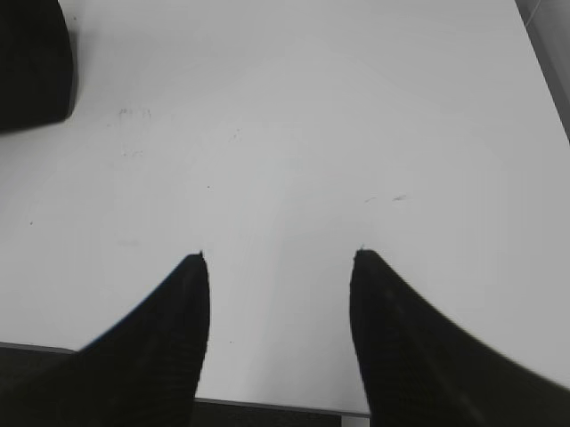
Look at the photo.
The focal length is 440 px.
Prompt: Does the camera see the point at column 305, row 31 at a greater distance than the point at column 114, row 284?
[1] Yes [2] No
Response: 1

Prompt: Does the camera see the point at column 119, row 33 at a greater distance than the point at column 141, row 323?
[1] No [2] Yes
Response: 2

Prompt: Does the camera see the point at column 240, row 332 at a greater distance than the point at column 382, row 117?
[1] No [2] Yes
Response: 1

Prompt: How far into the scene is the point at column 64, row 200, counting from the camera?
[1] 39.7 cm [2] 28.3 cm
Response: 1

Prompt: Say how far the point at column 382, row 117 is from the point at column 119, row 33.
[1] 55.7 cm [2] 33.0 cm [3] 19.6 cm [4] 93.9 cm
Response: 2

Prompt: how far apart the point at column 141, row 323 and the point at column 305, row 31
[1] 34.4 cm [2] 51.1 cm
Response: 2

